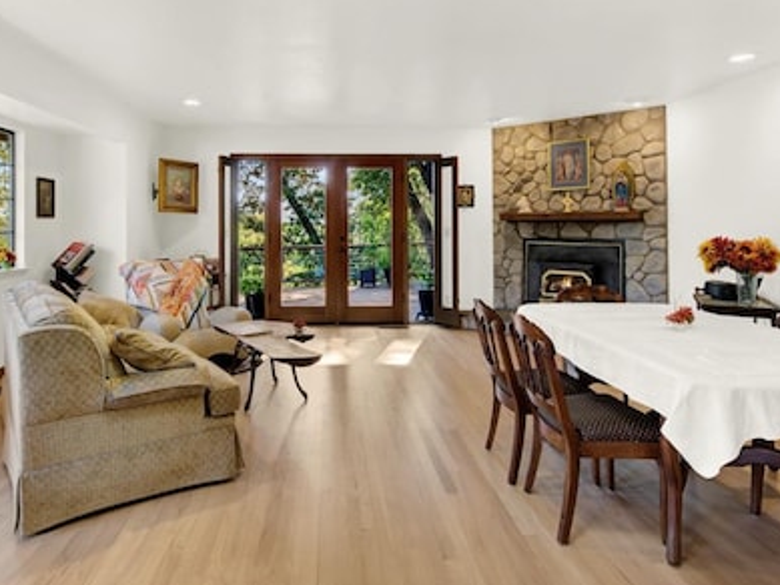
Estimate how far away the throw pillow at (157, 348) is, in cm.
257.0
